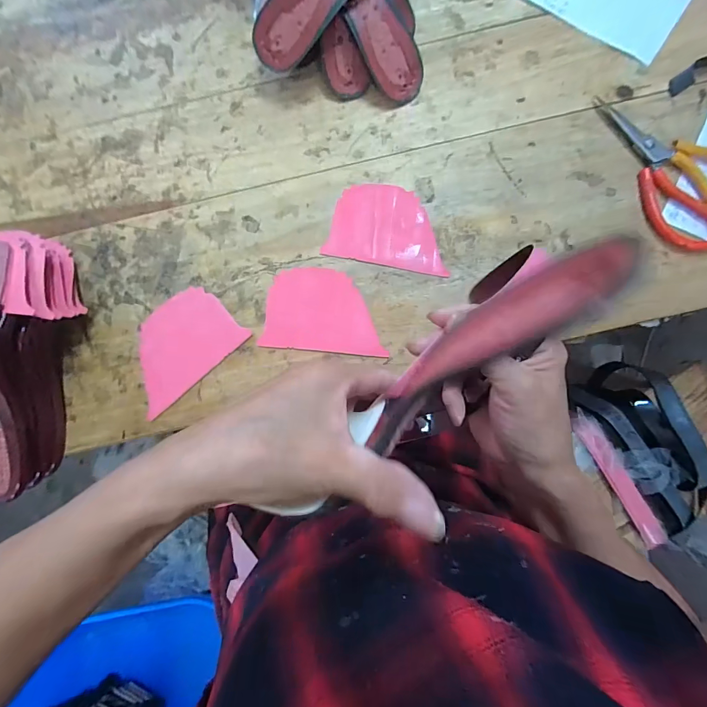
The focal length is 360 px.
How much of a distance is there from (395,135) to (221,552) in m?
0.518

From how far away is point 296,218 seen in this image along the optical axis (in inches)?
15.63

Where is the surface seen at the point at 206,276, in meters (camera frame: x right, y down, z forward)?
(-0.159, -0.084, 0.394)

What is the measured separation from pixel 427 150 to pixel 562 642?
427mm

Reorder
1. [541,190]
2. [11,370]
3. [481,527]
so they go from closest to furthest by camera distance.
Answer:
[481,527]
[11,370]
[541,190]

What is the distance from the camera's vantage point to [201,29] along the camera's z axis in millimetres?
422

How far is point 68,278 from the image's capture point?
0.378 meters

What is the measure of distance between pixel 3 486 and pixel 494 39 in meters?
0.677

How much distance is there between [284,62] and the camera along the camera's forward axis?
0.375 m

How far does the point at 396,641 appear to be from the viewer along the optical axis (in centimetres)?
17.2

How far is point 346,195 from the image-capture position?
0.397 meters

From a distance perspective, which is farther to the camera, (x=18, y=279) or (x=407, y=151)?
(x=407, y=151)

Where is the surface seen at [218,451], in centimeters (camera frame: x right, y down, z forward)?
(-6.1, 4.4, 16.6)

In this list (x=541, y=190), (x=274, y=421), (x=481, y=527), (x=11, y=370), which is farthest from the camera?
(x=541, y=190)

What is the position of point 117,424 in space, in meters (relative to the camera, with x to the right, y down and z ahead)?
(-0.245, 0.073, 0.381)

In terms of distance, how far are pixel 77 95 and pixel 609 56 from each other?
0.614 m

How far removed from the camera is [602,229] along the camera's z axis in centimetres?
38.3

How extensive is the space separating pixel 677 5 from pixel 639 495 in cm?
62.1

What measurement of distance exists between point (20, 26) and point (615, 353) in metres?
1.358

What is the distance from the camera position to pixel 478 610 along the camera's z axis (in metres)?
0.170

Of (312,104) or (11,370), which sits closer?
(11,370)

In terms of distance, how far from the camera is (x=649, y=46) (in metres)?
0.401
